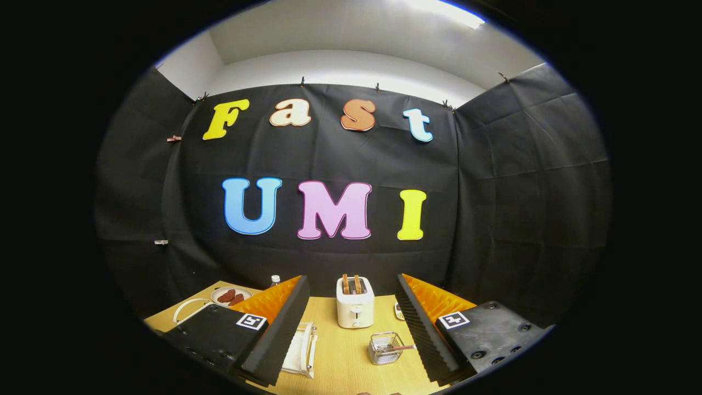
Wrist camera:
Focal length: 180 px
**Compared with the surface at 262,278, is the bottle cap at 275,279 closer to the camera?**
yes

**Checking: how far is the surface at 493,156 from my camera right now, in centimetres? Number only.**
78.4

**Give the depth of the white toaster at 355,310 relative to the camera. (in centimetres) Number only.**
45.4

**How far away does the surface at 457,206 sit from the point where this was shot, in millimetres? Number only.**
990

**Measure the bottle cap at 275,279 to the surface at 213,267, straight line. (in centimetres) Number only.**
57.8

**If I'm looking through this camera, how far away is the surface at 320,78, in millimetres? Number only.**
919

